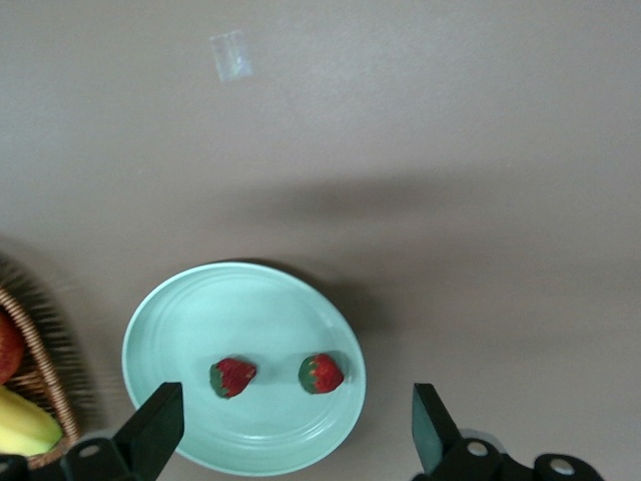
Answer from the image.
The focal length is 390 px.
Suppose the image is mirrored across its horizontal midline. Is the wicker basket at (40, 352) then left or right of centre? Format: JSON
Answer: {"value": "left"}
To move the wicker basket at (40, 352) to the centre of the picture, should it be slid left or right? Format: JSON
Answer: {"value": "right"}
